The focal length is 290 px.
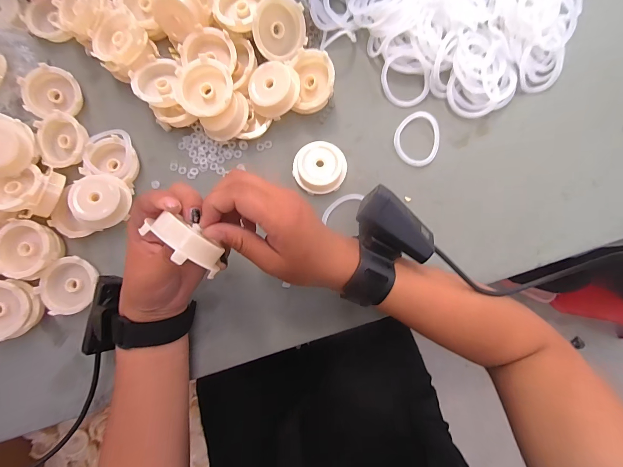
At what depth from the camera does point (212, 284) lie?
32.2 cm

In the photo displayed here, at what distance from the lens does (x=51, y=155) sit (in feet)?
1.099

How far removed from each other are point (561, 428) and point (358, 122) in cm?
32.0

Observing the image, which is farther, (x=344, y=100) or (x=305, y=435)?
(x=305, y=435)

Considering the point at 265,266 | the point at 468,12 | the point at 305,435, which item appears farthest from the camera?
the point at 305,435

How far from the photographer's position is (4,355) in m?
0.315

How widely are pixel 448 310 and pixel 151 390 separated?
277 mm

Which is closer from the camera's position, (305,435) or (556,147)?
(556,147)

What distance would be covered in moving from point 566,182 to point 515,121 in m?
0.088

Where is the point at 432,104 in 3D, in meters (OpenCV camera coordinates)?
(0.139, -0.148, 0.338)

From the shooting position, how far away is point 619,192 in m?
0.325

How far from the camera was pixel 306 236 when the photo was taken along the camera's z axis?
8.16 inches

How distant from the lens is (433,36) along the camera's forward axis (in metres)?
0.322

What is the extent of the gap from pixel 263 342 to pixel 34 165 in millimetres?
311

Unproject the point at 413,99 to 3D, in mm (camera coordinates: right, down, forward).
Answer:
(118, -155, 339)

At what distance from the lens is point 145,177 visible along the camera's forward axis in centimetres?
33.5

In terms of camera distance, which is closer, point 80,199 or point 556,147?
point 80,199

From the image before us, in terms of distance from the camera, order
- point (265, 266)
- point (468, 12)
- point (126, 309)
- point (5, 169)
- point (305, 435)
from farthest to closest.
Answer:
point (305, 435) > point (468, 12) > point (5, 169) > point (126, 309) > point (265, 266)

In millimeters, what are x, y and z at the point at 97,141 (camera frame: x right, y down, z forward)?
(-238, -102, 328)

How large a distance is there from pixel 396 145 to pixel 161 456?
392mm

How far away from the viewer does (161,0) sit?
0.301 metres

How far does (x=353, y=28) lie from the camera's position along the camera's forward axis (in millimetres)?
340

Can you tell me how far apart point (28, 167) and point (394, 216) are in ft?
1.246
